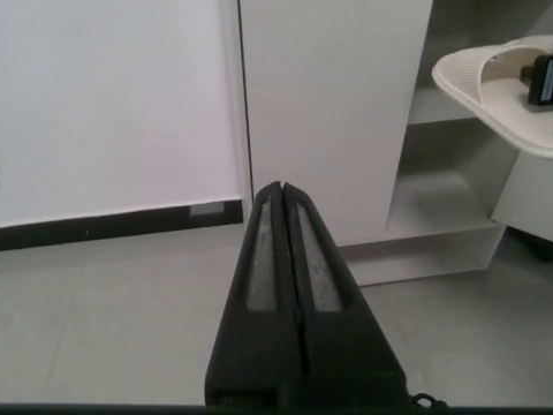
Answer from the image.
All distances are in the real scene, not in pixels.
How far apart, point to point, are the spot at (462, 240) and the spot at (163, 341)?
63.4 cm
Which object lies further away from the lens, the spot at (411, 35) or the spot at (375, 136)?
the spot at (375, 136)
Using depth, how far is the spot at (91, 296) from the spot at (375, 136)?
63.4 cm
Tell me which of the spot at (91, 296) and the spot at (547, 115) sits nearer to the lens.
the spot at (547, 115)
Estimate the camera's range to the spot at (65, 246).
84.4 cm
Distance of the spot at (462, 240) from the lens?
79.8 cm
